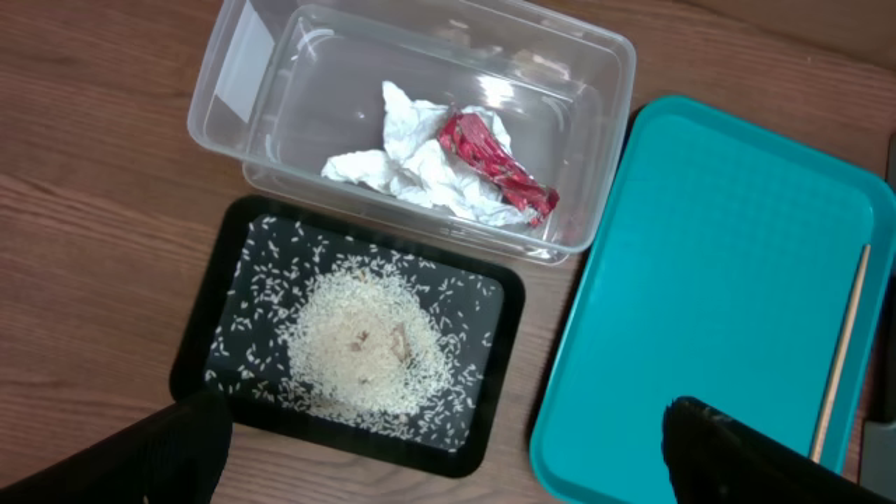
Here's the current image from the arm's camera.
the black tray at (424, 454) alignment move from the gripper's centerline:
Left 2.2 cm, down 27.8 cm
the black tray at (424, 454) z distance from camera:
41.8 cm
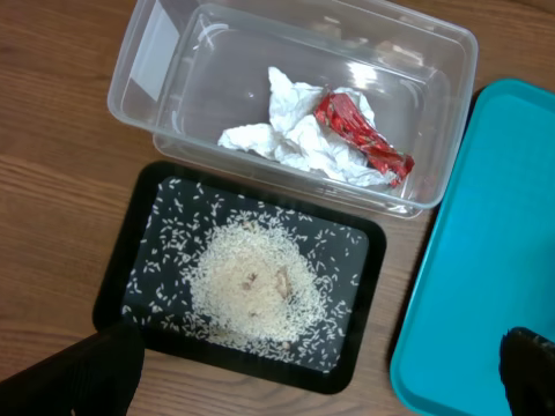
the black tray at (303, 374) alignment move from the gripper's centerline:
Left 2.2 cm, down 27.8 cm
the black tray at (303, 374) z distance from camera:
41.8 cm
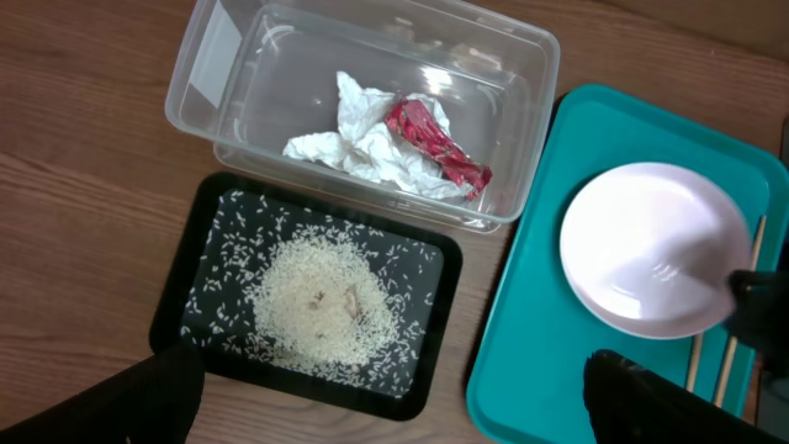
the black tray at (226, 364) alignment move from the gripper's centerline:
Left 17.3 cm, down 23.6 cm
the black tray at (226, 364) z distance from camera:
40.7 cm
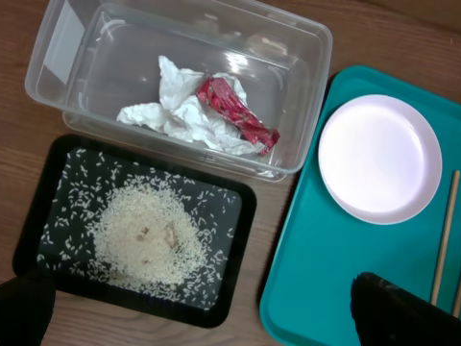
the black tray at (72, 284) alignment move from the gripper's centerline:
Left 17.3 cm, down 23.6 cm
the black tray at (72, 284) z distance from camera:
40.7 cm
